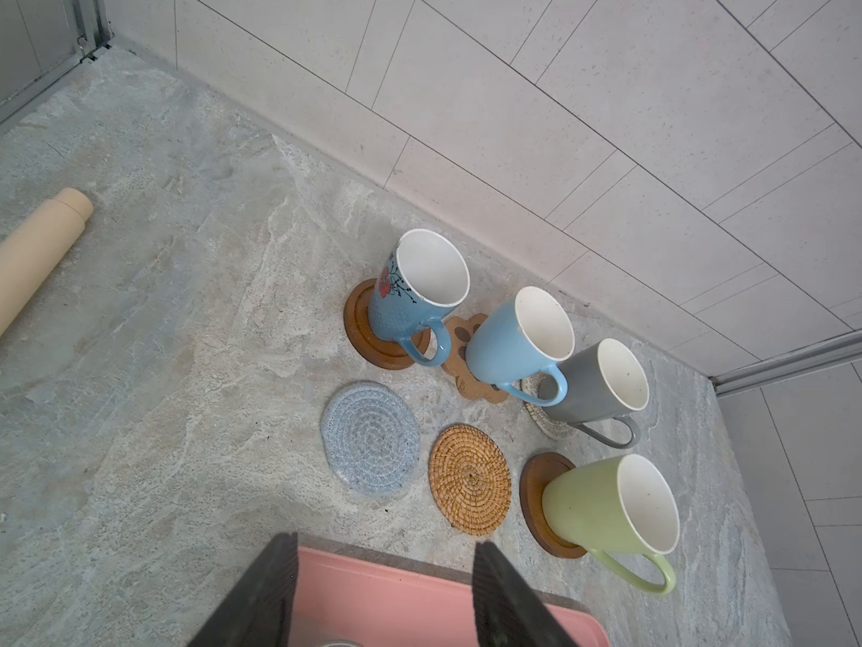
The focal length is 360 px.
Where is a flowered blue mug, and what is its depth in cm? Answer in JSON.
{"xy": [411, 306], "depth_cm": 33.6}
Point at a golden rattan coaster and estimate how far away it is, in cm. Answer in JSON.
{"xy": [468, 473], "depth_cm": 40.0}
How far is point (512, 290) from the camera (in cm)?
56.9
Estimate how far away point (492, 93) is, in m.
0.442
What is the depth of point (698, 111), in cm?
41.5
